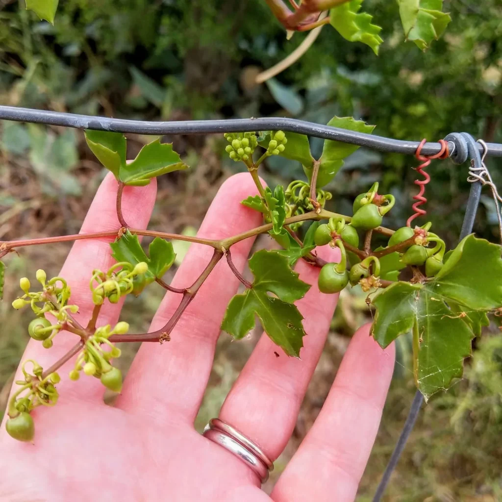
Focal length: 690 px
Operator: Estimate the real-world distance between the spot at 178,378 and the double band ring @ 239,446. Give it in cm.
Robot: 3cm
Operator: Estimate the real-world distance between the unripe green fruit @ 332,279 and the green trilobed leaf @ 431,332. Give it in cm.
Robot: 3cm
Operator: Estimate the real-world distance between the cluster of green berries @ 371,263 and the spot at 405,90. Give it in cm.
Robot: 12cm
